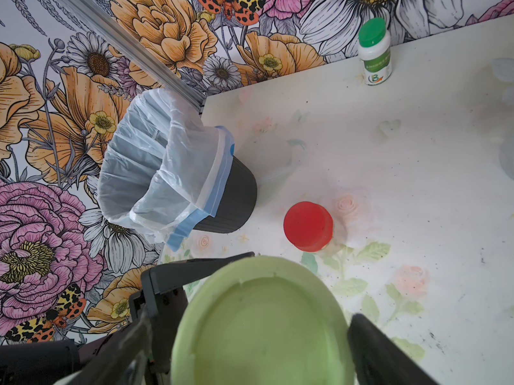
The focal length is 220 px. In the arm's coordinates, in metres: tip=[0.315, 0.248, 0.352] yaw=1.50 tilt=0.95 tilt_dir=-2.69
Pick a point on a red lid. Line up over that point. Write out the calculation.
Red lid: at (308, 225)
Going straight down, the gripper lands at: (250, 324)
Error right in the picture ≈ -0.047 m, ignoring height (the point only appears right of the landing spot because of the viewpoint)
Error up in the picture ≈ 0.088 m
Picture right, in the arm's axes = (cos(yaw), sin(yaw)) = (cos(1.50), sin(1.50)) = (0.071, 0.997)
Picture up, in the arm's axes = (-sin(yaw), cos(yaw)) = (-0.997, 0.071)
Move = error right × picture right + error up × picture up = -0.047 × (0.071, 0.997) + 0.088 × (-0.997, 0.071) = (-0.091, -0.041) m
Target = tip + move = (0.315, 0.248) + (-0.091, -0.041) = (0.224, 0.207) m
Distance to move = √((-0.091)² + (-0.041)²) = 0.100 m
Lined up already (within 0.02 m)? 0.100 ≥ 0.02, so no
